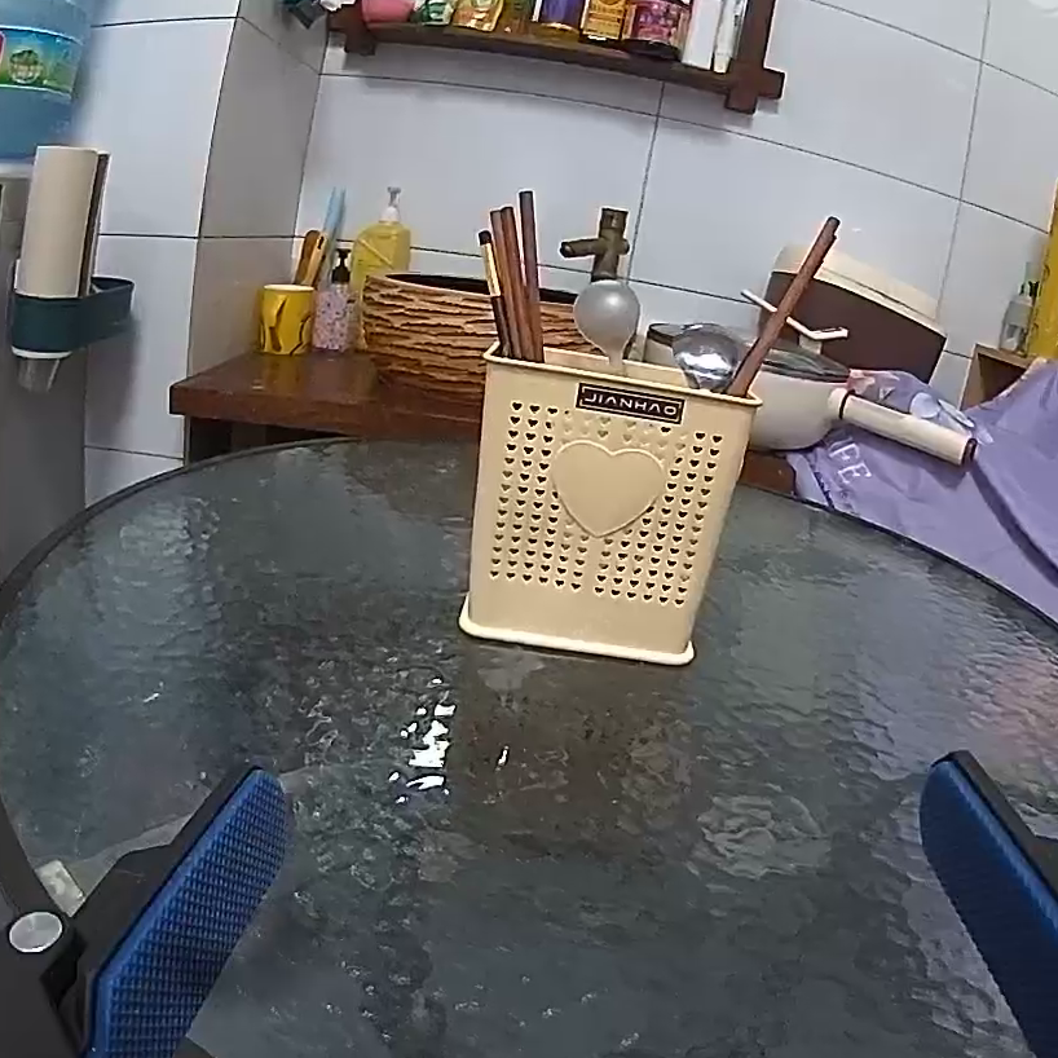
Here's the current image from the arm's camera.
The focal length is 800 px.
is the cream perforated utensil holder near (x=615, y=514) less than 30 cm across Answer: Yes
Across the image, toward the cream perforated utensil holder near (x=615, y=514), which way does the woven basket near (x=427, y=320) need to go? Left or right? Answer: Right
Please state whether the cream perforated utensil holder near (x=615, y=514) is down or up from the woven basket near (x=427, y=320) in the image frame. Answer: Down
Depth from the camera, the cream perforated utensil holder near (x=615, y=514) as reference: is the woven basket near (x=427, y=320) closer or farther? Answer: Farther
